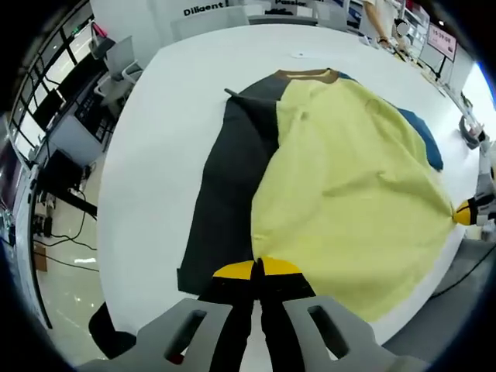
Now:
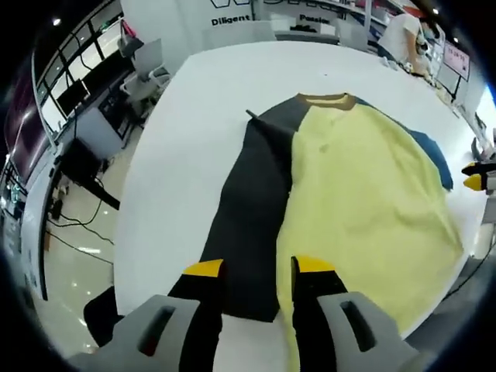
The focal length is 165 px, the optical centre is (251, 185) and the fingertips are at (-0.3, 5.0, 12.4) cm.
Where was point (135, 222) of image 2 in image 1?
[116, 229]
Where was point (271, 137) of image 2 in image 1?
[252, 111]
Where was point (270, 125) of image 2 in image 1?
[251, 100]
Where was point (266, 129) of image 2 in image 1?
[247, 104]
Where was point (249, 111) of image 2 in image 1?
[228, 90]
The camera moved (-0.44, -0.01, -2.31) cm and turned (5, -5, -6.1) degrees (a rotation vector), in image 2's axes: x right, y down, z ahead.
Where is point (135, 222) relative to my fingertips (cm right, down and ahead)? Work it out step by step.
In image 1: (116, 229)
Lens distortion: too large to triangulate
Depth by eye: about 18.9 cm
Right of the camera: about -16.8 cm
Down from the camera: about 5.3 cm
Offset = (right, down, depth) - fingertips = (-16.8, 5.3, 18.9) - (-0.3, 5.0, 12.4) = (-16.5, 0.3, 6.5) cm
Between the fingers? no
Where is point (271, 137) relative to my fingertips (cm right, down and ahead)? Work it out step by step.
In image 1: (252, 111)
Lens distortion: small
Corrected for the turn = (252, 111) rotated by (-5, 5, 6.1) degrees = (273, 129)
Disparity in y = 129 - 137 = -8 px, too small to triangulate
Depth by eye: about 21.8 cm
Right of the camera: about 2.7 cm
Down from the camera: about -6.6 cm
Offset = (right, down, depth) - fingertips = (2.7, -6.6, 21.8) - (-0.3, 5.0, 12.4) = (3.0, -11.6, 9.4) cm
Between the fingers? no
